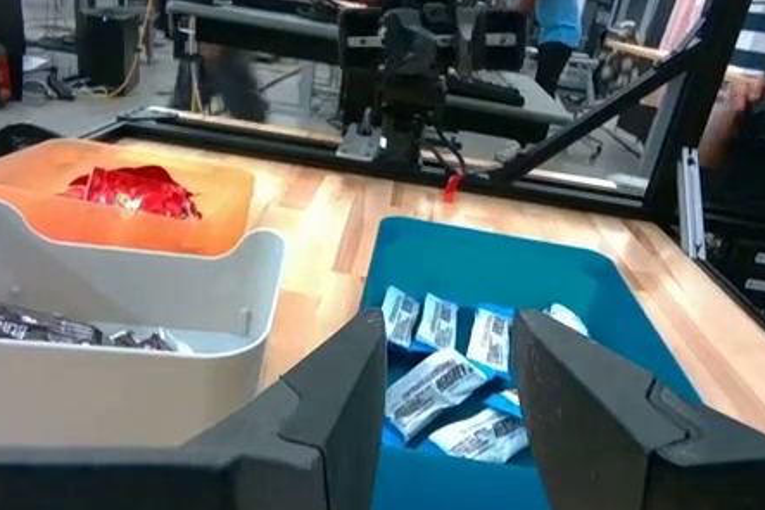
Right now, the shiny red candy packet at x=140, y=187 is 39 centimeters from the gripper tips.
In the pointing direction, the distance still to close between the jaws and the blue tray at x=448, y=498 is 8 centimeters.
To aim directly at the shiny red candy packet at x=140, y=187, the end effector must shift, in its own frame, down.
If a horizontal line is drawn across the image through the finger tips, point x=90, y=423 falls below it.
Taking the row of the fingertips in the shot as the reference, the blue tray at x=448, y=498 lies below it.
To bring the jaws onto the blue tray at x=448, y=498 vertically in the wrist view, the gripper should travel 13 centimeters down.
